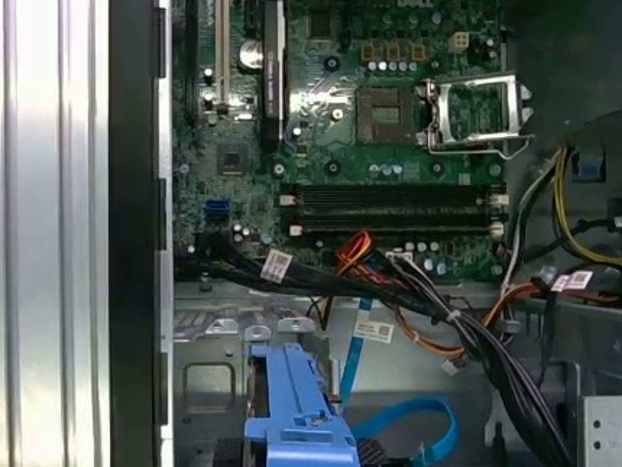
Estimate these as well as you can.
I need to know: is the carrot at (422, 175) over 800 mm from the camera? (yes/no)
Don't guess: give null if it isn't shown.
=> null
